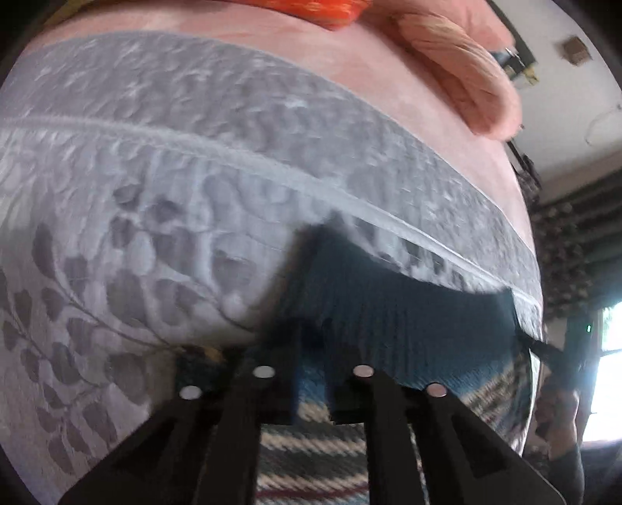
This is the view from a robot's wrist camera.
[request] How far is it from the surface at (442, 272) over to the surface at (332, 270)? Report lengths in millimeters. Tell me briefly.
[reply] The surface at (442, 272) and the surface at (332, 270) are 130 millimeters apart.
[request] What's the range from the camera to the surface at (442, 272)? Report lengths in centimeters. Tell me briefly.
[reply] The surface at (442, 272) sits 20.7 centimeters from the camera.
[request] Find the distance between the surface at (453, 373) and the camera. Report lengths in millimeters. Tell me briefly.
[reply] The camera is separated from the surface at (453, 373) by 172 millimeters.
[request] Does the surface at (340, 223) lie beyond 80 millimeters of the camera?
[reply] Yes.
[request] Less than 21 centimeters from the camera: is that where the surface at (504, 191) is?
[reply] No.
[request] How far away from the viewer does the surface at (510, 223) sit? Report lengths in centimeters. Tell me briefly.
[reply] The surface at (510, 223) appears at a camera distance of 38.1 centimeters.
